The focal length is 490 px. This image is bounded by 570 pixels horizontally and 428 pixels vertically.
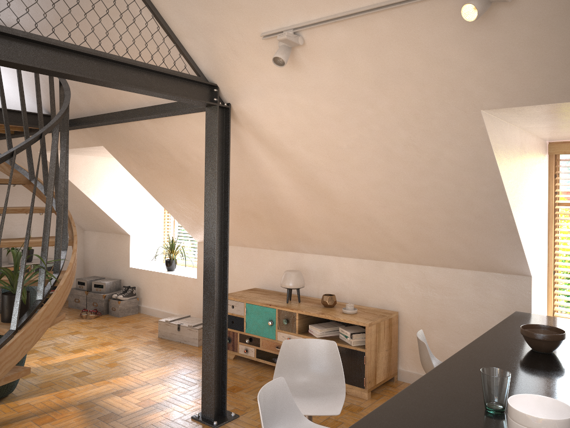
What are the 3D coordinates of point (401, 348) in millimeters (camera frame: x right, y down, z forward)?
(1076, 1434, 4551)

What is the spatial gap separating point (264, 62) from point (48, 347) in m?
4.12

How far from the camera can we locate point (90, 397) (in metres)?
4.08

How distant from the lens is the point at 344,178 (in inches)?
153

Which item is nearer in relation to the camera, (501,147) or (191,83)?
(501,147)

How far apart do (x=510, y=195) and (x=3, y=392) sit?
164 inches

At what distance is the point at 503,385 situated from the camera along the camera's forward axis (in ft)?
5.73

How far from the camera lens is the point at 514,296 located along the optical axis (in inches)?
156

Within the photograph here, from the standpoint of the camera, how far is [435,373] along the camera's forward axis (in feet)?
7.10

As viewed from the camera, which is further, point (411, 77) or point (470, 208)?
point (470, 208)

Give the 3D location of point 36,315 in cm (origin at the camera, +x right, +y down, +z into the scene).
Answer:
(-149, 73, 295)

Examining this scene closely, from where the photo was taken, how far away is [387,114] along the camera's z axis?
316 centimetres

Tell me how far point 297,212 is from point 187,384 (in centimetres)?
183

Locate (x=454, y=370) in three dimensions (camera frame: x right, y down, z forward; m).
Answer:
(0.76, 0.79, 2.20)

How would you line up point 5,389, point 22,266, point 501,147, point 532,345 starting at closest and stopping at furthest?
1. point 532,345
2. point 22,266
3. point 501,147
4. point 5,389

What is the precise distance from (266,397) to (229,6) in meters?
2.21

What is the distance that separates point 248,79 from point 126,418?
8.76ft

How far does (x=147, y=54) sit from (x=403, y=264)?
9.34 feet

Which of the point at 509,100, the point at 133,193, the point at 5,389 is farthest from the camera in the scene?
the point at 133,193

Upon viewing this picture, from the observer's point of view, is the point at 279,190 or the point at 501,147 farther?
the point at 279,190

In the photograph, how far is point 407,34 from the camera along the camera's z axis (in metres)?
2.64

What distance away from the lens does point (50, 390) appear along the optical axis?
420 centimetres

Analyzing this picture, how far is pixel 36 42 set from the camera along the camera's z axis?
264cm
